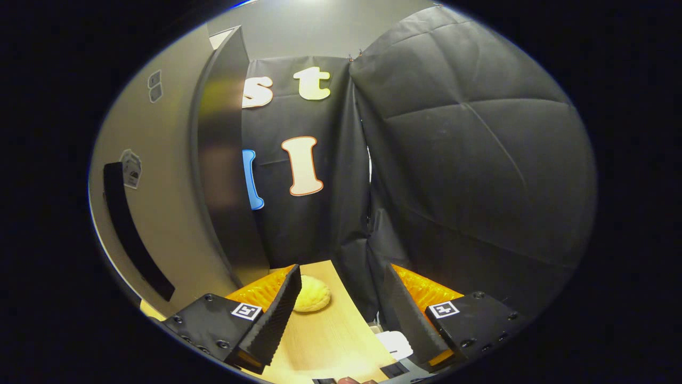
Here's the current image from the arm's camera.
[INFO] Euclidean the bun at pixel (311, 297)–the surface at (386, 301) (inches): 23.2
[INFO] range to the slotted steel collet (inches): no slotted steel collet visible
